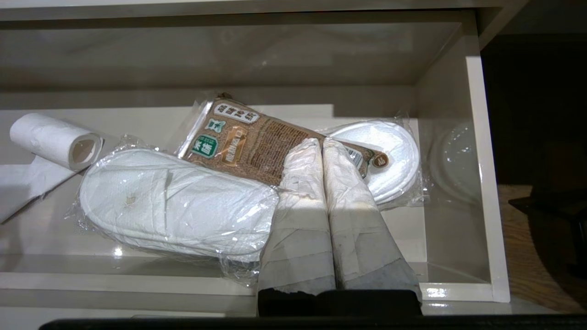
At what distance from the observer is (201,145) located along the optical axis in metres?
0.400

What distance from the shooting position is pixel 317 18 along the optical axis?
297 mm

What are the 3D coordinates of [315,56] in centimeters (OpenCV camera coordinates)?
(2.5, -14.1, 37.3)

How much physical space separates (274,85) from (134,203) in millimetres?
262

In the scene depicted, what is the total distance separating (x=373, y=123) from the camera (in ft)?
1.341

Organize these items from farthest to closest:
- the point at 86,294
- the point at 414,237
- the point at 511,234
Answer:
the point at 511,234 → the point at 414,237 → the point at 86,294

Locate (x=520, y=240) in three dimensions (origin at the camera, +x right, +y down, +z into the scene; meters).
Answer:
(0.595, 0.191, 0.783)

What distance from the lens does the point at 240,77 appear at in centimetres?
43.7

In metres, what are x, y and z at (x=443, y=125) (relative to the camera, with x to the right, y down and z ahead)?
(0.182, -0.053, 0.366)

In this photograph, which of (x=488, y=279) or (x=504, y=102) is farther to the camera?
(x=504, y=102)

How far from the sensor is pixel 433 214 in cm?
40.2

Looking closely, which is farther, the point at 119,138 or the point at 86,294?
the point at 119,138

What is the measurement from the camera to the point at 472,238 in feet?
1.008

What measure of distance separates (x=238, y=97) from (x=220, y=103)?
0.046 metres

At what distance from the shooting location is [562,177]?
808 mm

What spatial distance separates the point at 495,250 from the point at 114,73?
1.710ft

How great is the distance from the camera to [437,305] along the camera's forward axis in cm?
26.0

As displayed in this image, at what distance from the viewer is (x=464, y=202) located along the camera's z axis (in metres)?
0.322

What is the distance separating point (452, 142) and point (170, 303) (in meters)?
0.340

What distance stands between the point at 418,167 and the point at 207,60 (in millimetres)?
312

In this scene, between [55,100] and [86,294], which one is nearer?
[86,294]

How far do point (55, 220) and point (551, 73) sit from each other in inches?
48.84

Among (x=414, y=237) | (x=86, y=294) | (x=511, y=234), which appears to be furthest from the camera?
(x=511, y=234)
